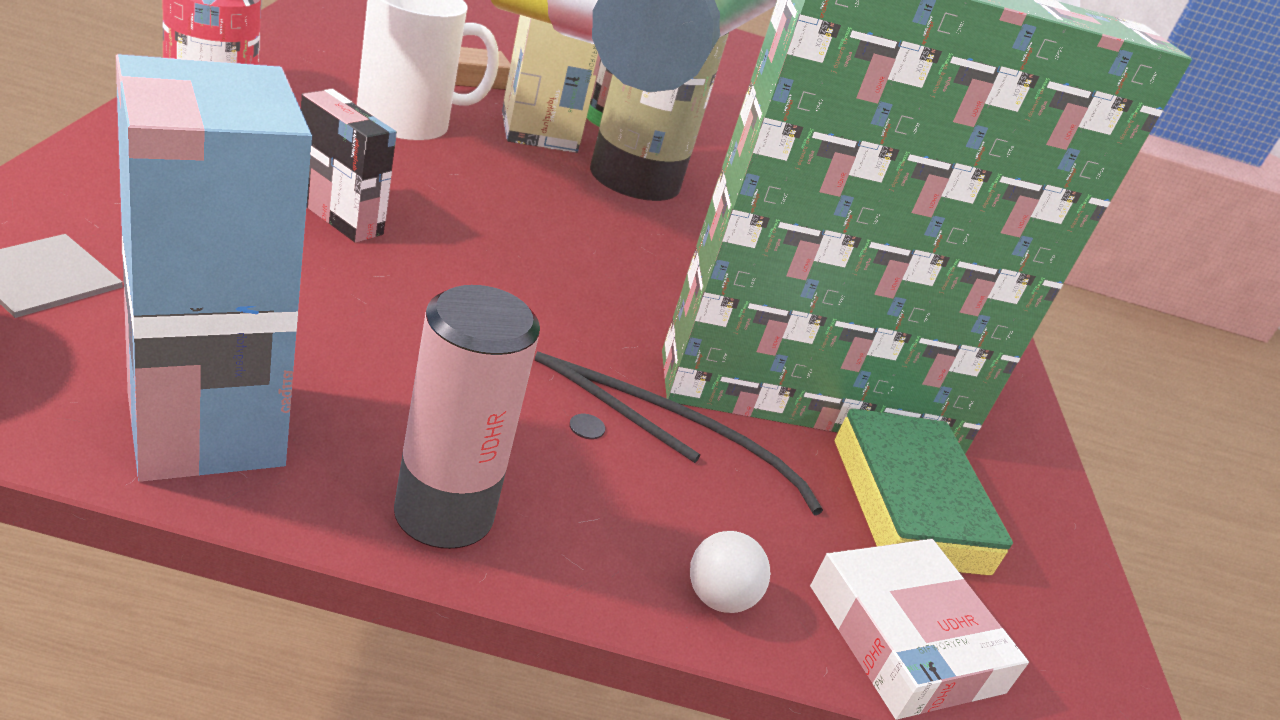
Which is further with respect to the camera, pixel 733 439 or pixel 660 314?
pixel 660 314

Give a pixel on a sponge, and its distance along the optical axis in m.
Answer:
(921, 488), 0.625 m

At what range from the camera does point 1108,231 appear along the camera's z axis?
2906 mm

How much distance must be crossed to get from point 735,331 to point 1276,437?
247.1 centimetres

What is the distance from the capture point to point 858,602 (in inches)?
21.05

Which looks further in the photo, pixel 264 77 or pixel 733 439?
pixel 733 439

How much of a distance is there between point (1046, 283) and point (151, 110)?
1.670 feet

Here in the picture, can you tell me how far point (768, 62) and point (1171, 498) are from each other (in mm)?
2011

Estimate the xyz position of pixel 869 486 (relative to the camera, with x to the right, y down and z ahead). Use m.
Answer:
(0.143, 0.079, 0.633)

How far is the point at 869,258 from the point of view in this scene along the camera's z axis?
623 mm

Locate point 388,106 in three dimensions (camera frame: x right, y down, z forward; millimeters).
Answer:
(-218, -220, 883)

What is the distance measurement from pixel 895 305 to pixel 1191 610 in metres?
1.623

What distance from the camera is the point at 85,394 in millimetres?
550

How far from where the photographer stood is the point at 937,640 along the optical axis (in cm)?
52.5

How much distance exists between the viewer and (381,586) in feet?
1.635

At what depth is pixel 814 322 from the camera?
0.648m

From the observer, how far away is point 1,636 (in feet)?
4.148

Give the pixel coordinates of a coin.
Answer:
[587, 426]

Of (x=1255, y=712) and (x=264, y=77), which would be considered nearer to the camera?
(x=264, y=77)
